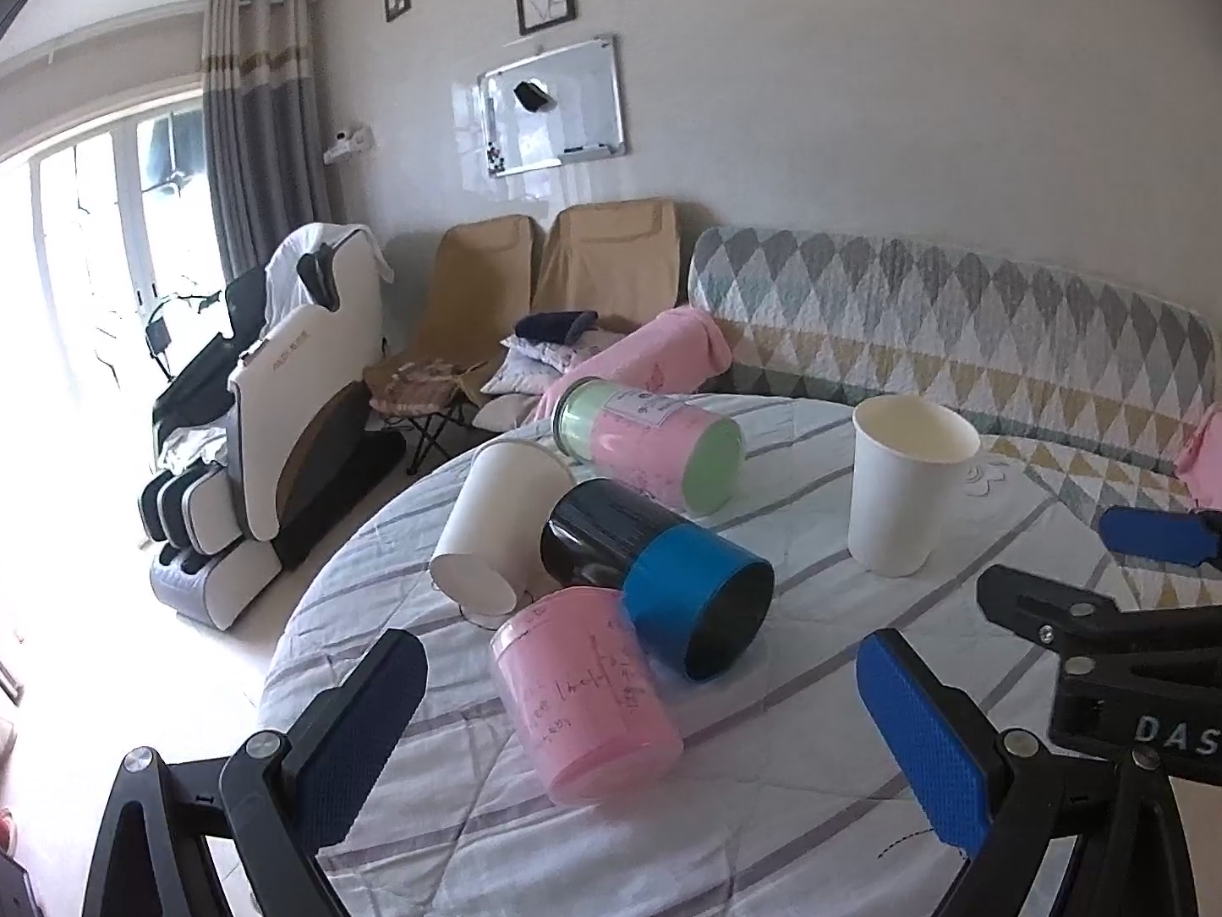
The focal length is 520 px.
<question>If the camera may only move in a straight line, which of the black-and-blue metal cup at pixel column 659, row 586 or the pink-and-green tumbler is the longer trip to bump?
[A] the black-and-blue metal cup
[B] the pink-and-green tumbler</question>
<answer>[B] the pink-and-green tumbler</answer>
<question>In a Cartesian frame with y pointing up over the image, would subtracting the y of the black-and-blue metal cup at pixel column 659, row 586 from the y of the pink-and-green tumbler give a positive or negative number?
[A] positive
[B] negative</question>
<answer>[A] positive</answer>
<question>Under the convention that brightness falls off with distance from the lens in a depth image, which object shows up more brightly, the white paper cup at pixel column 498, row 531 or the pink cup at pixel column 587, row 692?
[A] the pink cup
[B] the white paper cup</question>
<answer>[A] the pink cup</answer>
